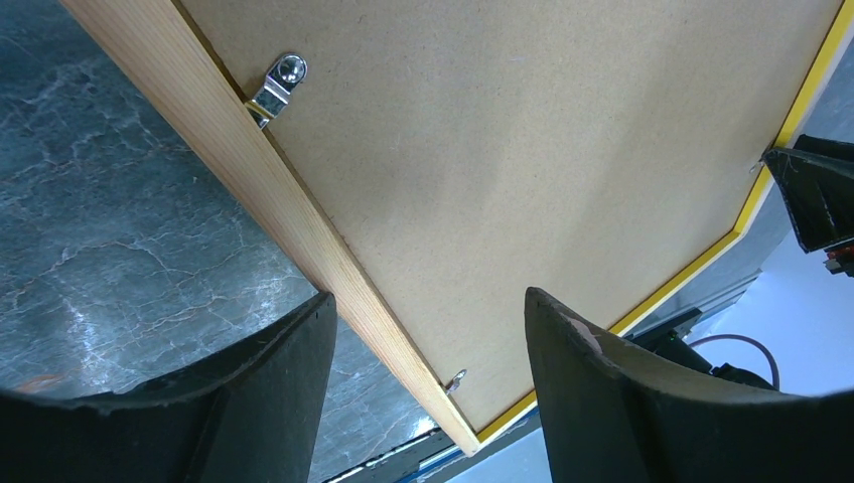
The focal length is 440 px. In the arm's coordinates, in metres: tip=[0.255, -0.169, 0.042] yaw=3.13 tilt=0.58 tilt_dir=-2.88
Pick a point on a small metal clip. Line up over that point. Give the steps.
Small metal clip: pixel (286, 74)
Going straight down, the gripper lands at: (385, 245)
Error right in the image ≈ -0.023 m
Error up in the image ≈ 0.072 m
Image right, in the arm's axes = (cos(yaw), sin(yaw)) = (cos(3.13), sin(3.13)) = (-1.000, 0.012)
Image up, in the arm's axes = (-sin(yaw), cos(yaw)) = (-0.012, -1.000)
Move = error right × image right + error up × image up = -0.023 × (-1.000, 0.012) + 0.072 × (-0.012, -1.000) = (0.022, -0.072) m
Goal = tip + move = (0.255, -0.169) + (0.022, -0.072) = (0.277, -0.241) m
Length of the move = √(0.022² + (-0.072)²) = 0.075 m
Already lined up (within 0.02 m)? 0.075 ≥ 0.02, so no
